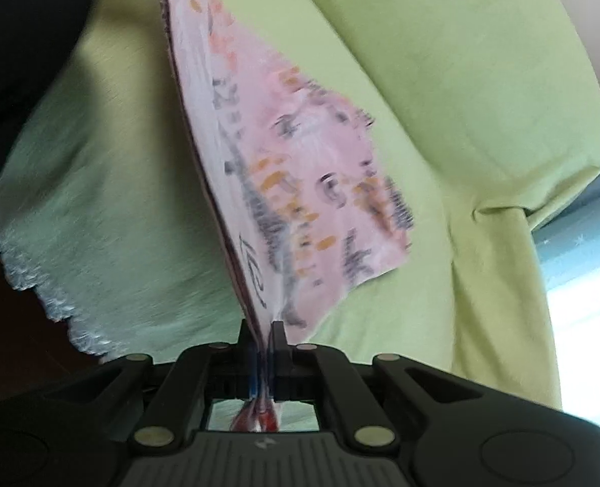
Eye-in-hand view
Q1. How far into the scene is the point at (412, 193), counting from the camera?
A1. roughly 621 millimetres

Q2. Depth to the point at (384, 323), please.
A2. roughly 391 millimetres

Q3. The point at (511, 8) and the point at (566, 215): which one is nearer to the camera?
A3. the point at (511, 8)

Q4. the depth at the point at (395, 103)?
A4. roughly 647 millimetres

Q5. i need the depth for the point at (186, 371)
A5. roughly 83 millimetres

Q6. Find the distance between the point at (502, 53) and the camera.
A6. roughly 532 millimetres

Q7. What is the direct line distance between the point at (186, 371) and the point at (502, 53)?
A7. roughly 693 millimetres

